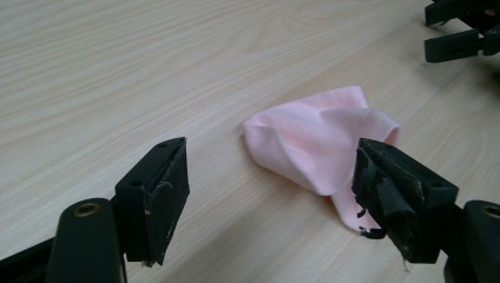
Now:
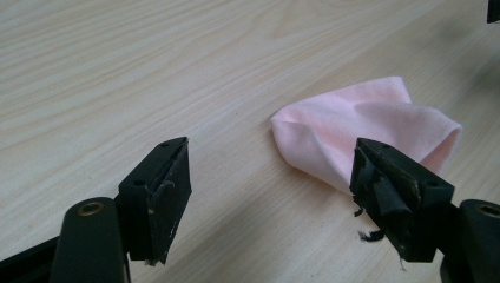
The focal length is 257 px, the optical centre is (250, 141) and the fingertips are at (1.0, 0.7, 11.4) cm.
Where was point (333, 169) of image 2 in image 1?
[294, 165]
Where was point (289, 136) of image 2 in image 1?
[258, 138]
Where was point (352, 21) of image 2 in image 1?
[322, 38]
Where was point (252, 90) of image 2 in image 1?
[228, 98]
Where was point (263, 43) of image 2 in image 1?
[239, 56]
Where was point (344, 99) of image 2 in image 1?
[311, 106]
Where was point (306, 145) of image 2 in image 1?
[270, 145]
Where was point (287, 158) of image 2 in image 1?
[256, 159]
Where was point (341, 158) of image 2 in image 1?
[305, 157]
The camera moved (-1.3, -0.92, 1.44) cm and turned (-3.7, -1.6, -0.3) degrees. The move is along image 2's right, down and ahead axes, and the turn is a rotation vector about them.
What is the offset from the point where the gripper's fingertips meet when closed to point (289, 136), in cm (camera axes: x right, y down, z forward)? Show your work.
Same point in image 1: (258, 138)
Lens distortion: small
Without the rotation = (258, 138) rotated by (3.7, 1.6, 0.3) degrees = (265, 121)
Disparity in x = 265 − 289 = -24 px
Pixels from centre = 265 − 250 = 15 px
Depth = (focal length × move right − pixels from centre × move ahead) ÷ disparity = (257 × (-1.3) − 15 × 1.44) ÷ (-24) = (-334.1 − 21.6) ÷ (-24) = -355.7 ÷ (-24) = 14.8 cm
Right of the camera = (x − centre x) × depth ÷ focal length = (289 − 250) × 14.8 ÷ 257 = 2.2 cm
Down from the camera = (y − centre y) × depth ÷ focal length = (136 − 141) × 14.8 ÷ 257 = -0.3 cm
Offset = (right, down, depth) − fingertips = (2.2, -0.3, 14.8) − (1.0, 0.7, 11.4) = (1.2, -1.0, 3.4) cm
Between the fingers? no
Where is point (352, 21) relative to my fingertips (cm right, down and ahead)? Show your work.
Same point in image 1: (322, 38)
Lens distortion: small
Without the rotation = (322, 38) rotated by (3.7, 1.6, 0.3) degrees = (333, 18)
Disparity in x = 333 − 352 = -19 px
Pixels from centre = 333 − 250 = 83 px
Depth = (focal length × move right − pixels from centre × move ahead) ÷ disparity = (257 × (-1.3) − 83 × 1.44) ÷ (-19) = (-334.1 − 119.52) ÷ (-19) = -453.62 ÷ (-19) = 23.9 cm
Right of the camera ≈ 9.6 cm
Down from the camera ≈ -11.3 cm
Offset = (right, down, depth) − fingertips = (9.6, -11.3, 23.9) − (1.0, 0.7, 11.4) = (8.6, -12.0, 12.5) cm
Between the fingers? no
